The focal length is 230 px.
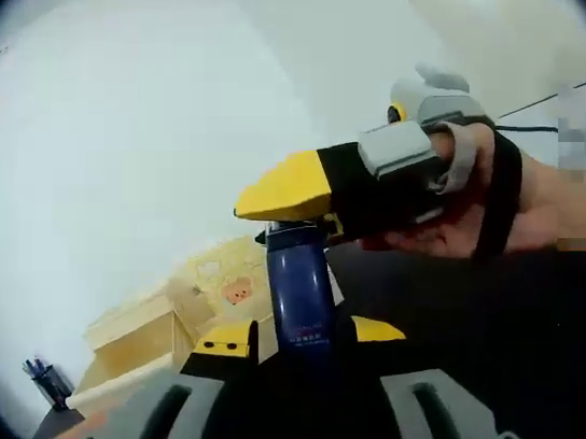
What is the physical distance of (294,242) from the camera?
11.1cm

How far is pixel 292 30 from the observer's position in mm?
618

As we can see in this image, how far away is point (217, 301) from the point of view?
1.070 feet

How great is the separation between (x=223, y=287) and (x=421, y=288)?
11.29 inches

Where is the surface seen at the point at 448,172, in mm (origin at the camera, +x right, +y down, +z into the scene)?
(78, -24, 93)

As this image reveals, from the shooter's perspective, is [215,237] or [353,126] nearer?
[215,237]

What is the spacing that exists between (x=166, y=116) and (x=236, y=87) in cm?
24.4

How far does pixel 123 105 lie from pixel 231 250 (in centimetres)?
52.7

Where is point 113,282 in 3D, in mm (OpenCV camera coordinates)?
(-400, 140, 377)

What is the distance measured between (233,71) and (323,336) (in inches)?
31.19

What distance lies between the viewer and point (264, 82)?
2.208ft

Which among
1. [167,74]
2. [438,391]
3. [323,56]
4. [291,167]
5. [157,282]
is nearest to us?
[438,391]

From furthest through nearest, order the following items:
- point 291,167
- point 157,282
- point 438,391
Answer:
1. point 157,282
2. point 291,167
3. point 438,391

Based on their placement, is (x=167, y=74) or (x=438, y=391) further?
(x=167, y=74)

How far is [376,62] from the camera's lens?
1.569 feet

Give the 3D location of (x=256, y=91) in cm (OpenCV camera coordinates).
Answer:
(-11.9, -41.4, 65.2)

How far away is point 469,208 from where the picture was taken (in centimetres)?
11.3

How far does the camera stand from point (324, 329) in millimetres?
94

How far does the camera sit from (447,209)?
12.1 centimetres

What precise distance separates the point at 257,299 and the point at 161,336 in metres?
0.162

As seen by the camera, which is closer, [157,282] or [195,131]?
[157,282]

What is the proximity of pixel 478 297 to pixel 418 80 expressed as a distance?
0.212 m

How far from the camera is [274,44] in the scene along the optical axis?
2.329ft
